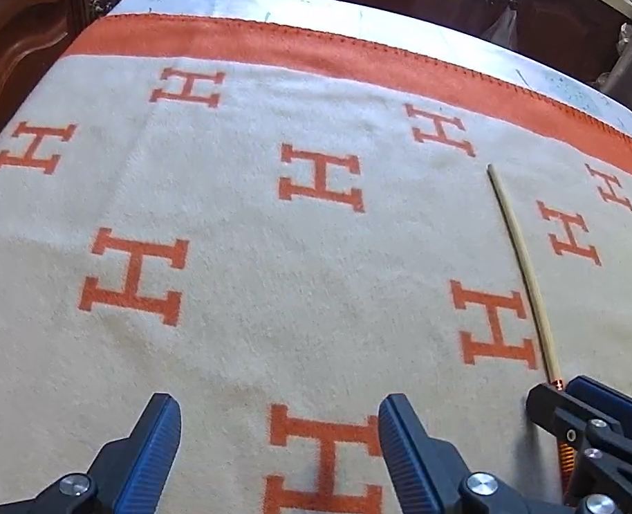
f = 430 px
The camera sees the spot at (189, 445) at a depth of 6 inches.
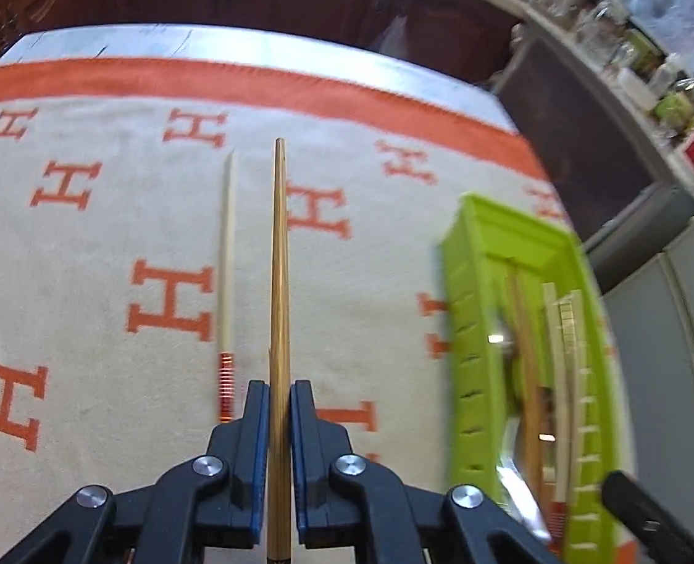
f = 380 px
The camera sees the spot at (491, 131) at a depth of 16 inches.
